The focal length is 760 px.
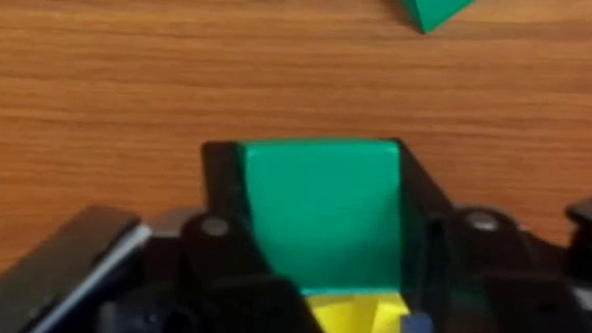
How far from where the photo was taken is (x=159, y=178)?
314mm

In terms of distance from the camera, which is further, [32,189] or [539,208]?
[539,208]

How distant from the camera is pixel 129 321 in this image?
0.117 meters

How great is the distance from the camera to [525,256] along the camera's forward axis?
0.126 metres

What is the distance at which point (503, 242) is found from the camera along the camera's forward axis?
0.130 metres

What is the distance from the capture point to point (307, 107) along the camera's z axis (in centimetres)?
31.6

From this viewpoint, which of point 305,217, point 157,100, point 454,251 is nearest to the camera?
point 454,251

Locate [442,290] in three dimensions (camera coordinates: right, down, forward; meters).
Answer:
(0.025, 0.022, 0.142)

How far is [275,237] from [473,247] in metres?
0.041

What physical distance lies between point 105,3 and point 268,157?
17.2 cm

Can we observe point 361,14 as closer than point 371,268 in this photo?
No

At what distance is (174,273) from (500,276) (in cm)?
4.8

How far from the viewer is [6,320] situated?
98mm

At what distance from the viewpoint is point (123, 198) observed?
31.3 cm

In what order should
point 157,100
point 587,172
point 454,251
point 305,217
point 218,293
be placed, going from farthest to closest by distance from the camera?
point 587,172, point 157,100, point 305,217, point 454,251, point 218,293

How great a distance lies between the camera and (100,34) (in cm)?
30.1

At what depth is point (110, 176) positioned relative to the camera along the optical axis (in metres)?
0.311

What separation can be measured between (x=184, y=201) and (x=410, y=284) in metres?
0.175

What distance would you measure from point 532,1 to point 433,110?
0.191 feet

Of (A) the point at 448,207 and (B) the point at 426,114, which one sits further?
(B) the point at 426,114

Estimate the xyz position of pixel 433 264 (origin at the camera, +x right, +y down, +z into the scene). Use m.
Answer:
(0.024, 0.018, 0.146)

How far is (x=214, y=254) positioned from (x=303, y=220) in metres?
0.042

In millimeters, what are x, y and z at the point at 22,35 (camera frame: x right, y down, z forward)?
(-112, -53, 297)
